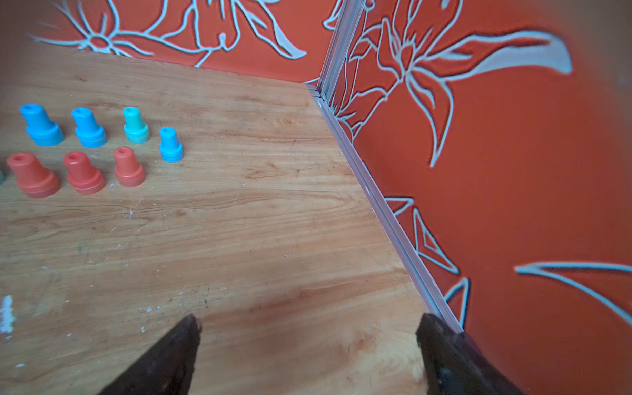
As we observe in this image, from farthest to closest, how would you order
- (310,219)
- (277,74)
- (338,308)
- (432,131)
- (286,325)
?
1. (277,74)
2. (432,131)
3. (310,219)
4. (338,308)
5. (286,325)

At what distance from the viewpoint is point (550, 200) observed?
252 mm

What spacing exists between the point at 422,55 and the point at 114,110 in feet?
1.535

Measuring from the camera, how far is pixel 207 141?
338 mm

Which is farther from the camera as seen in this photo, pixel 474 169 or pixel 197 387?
pixel 474 169

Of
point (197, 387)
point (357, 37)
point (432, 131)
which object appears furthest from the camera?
point (357, 37)

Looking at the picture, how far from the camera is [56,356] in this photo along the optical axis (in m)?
0.161

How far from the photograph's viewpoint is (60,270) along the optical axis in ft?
0.628

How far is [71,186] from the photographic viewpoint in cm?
23.6

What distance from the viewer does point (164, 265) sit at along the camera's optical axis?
219 mm

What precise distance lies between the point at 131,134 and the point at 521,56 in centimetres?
46.9

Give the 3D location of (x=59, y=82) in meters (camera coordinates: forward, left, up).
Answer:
(0.316, 0.363, 0.151)

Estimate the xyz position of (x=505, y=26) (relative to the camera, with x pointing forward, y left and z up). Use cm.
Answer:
(27.6, -22.2, 18.6)

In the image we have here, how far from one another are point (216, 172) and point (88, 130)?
0.476 ft

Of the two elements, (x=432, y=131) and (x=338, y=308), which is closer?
(x=338, y=308)

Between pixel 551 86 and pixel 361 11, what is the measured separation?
39.6cm

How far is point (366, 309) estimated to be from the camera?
0.260 m

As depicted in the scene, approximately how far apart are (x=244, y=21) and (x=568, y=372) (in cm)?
68.1

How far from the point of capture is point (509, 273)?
29.0cm

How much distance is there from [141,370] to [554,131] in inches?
14.29

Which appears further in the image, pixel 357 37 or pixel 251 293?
pixel 357 37

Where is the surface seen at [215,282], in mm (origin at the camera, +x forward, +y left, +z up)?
(226, 99, -77)

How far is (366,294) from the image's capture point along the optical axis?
0.272 meters
